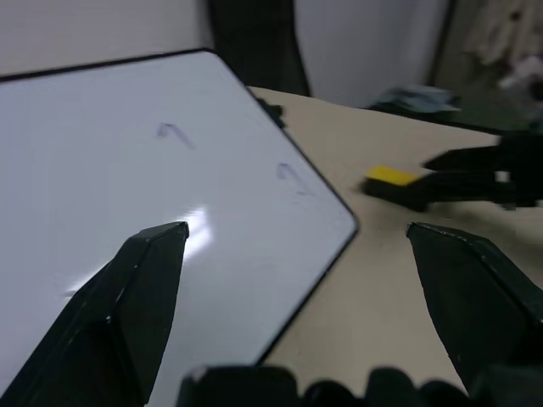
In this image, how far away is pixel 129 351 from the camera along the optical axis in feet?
0.21

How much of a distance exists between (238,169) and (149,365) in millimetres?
169

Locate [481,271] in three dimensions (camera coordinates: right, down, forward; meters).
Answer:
(0.045, 0.014, 0.070)

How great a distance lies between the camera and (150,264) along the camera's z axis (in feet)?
0.24

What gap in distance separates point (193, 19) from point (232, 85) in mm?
638

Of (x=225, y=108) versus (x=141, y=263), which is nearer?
(x=141, y=263)

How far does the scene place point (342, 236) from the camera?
0.835 ft

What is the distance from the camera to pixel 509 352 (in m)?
0.06

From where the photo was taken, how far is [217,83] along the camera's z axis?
26.3 centimetres

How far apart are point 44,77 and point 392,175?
29.0cm

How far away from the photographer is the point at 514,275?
6.7 cm

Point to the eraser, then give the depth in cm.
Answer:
(392, 175), 32.9 cm

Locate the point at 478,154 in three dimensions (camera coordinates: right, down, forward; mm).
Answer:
(174, -42, 279)

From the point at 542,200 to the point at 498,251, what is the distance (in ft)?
0.80

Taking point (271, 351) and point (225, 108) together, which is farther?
point (225, 108)

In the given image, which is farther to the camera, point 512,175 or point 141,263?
point 512,175

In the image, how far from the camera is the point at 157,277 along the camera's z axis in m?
0.08

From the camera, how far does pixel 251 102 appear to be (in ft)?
0.90
